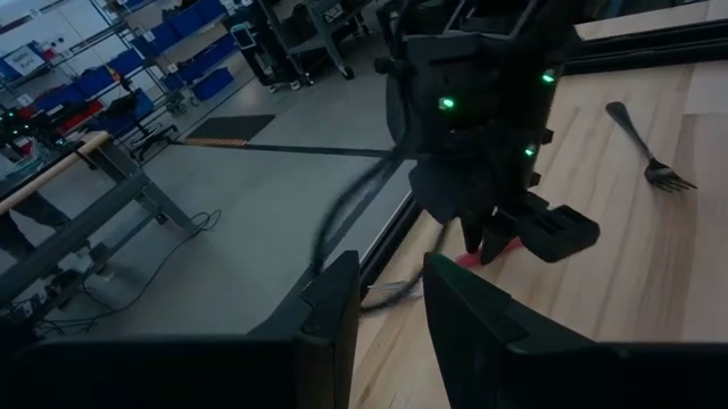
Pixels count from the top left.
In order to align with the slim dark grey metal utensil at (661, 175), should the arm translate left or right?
Right.
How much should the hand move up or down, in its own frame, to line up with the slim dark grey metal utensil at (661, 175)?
Down 4.1 cm.
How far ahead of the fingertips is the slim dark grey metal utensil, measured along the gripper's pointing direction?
~26.8 cm.
